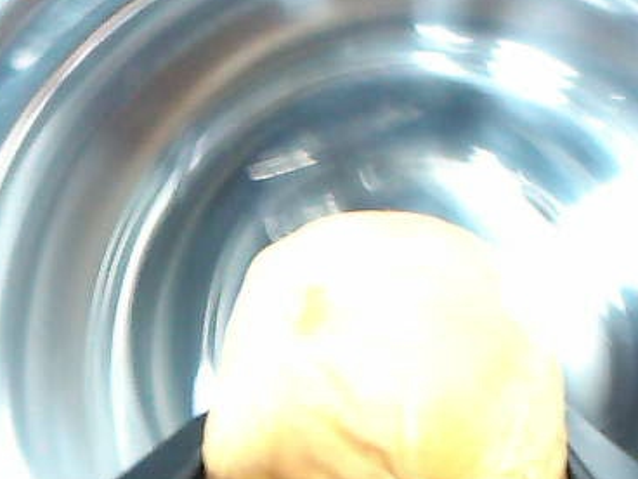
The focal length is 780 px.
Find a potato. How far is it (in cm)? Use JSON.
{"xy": [384, 429], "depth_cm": 9.1}
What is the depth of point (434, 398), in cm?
9.3
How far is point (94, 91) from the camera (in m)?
0.209
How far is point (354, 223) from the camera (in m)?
0.113
